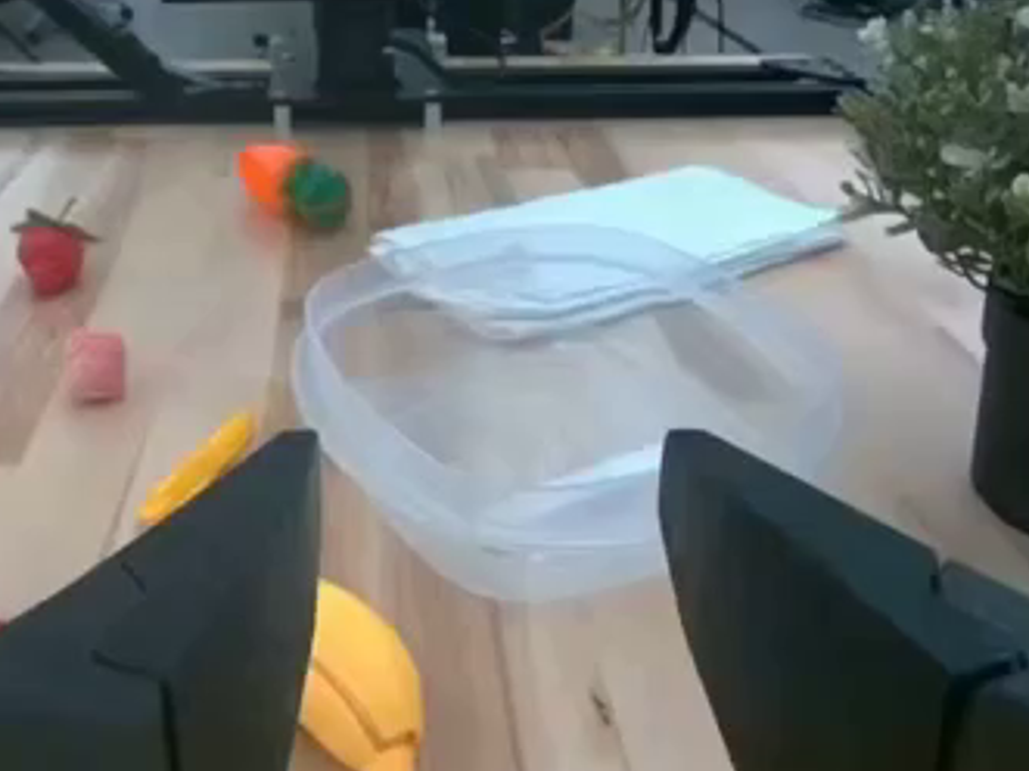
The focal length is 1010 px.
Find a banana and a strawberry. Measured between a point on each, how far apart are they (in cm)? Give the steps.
Banana: at (365, 682), depth ≈ 24.8 cm
Strawberry: at (54, 240), depth ≈ 48.3 cm
Gap in the image plane ≈ 19.8 cm
Depth gap = 48.3 - 24.8 = 23.5 cm
Straight-line distance = √(gap in the image plane² + depth gap²) = √(19.8² + 23.5²) = 30.7 cm
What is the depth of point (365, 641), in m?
0.255
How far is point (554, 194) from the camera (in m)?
0.605
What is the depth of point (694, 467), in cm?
9.6
